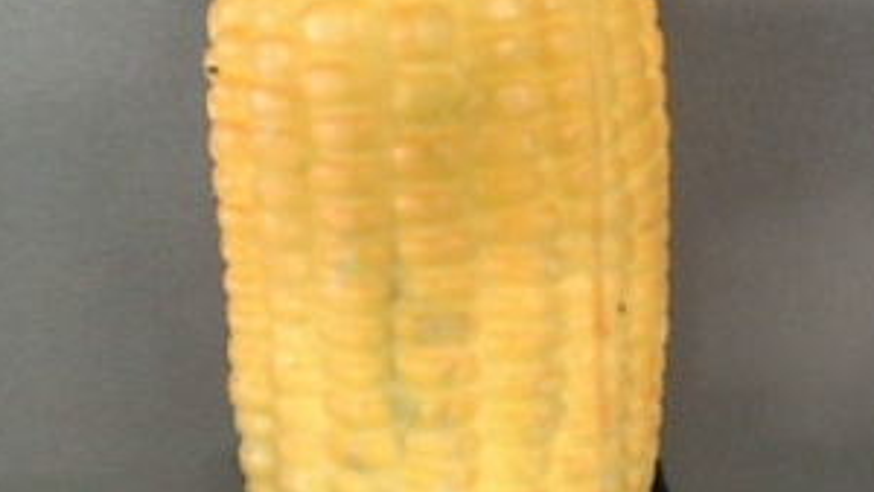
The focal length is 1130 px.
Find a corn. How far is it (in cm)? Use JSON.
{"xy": [438, 103], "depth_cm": 10.8}
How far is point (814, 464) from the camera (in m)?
0.16
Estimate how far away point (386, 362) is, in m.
0.11
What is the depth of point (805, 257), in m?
0.16
